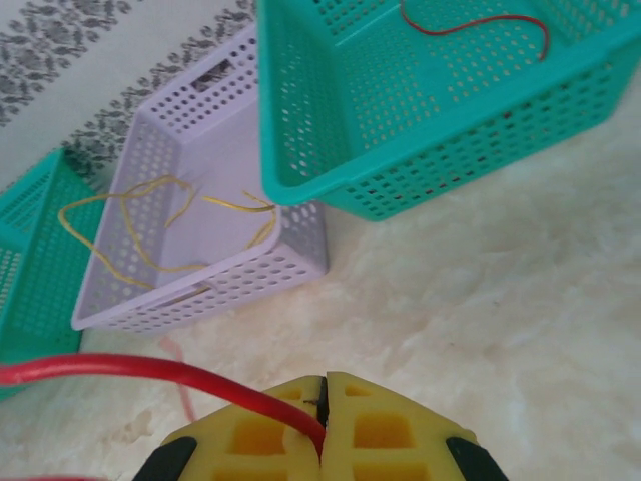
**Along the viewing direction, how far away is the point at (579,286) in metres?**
The distance from the camera to the point at (579,286) is 0.236 m.

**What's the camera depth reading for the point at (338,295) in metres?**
Measured from the camera, the point at (338,295) is 0.328 m away.

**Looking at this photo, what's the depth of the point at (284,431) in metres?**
The point at (284,431) is at a depth of 0.071 m.

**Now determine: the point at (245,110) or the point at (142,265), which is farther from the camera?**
Out of the point at (245,110) and the point at (142,265), the one further from the camera is the point at (245,110).

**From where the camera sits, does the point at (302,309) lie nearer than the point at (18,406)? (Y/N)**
Y

